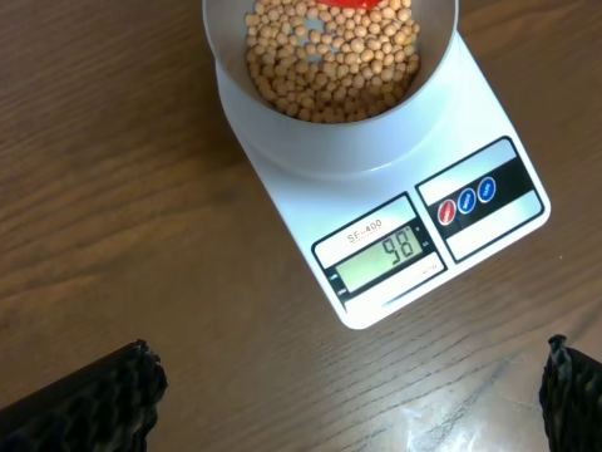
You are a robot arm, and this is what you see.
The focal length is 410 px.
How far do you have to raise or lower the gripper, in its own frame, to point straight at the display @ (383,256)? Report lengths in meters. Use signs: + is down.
0.054
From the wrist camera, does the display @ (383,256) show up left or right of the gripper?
right
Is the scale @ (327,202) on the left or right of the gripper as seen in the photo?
left
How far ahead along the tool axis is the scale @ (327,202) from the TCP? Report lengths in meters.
0.155
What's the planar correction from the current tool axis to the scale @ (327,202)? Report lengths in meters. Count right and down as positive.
(-0.015, 0.022)
